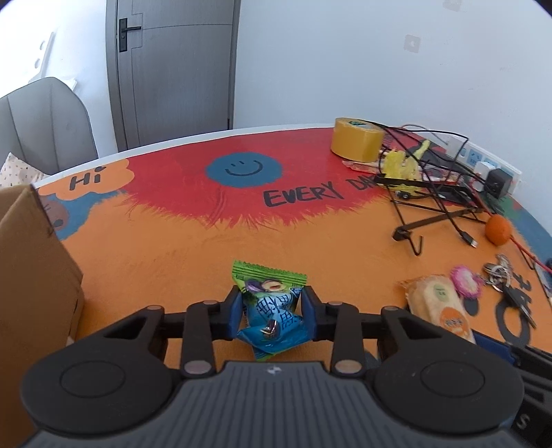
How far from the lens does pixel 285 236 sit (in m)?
0.230

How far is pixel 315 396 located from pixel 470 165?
0.569 meters

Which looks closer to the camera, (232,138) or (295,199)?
(295,199)

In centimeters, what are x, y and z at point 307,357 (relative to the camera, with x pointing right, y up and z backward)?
(2.1, -7.9, -14.6)

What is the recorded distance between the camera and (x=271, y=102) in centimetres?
128.4

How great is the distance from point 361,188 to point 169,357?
0.915 ft

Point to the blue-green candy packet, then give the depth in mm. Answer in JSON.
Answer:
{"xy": [271, 312], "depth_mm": 130}

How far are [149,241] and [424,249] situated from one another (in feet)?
0.877

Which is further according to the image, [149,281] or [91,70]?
[91,70]

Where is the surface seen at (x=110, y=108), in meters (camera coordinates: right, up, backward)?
(-1.067, 0.803, -1.294)

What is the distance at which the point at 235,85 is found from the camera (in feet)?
5.286

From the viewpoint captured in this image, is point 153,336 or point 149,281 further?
point 149,281

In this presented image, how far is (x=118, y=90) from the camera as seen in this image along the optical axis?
1247mm

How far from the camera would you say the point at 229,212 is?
0.248 m

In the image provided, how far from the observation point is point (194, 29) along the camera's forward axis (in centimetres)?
122.7

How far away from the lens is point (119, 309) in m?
0.155

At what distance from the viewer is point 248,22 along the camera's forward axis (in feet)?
3.969

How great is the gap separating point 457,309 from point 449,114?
0.618m
